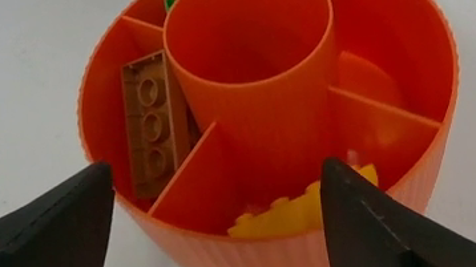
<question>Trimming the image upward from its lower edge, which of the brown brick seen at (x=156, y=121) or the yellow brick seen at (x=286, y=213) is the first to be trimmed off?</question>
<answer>the yellow brick</answer>
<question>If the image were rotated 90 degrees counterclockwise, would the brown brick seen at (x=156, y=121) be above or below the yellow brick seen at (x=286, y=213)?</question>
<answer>below</answer>
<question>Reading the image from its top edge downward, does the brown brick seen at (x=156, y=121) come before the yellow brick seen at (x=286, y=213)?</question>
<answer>yes</answer>
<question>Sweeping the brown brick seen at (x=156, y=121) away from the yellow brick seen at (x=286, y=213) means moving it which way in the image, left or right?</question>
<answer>left</answer>
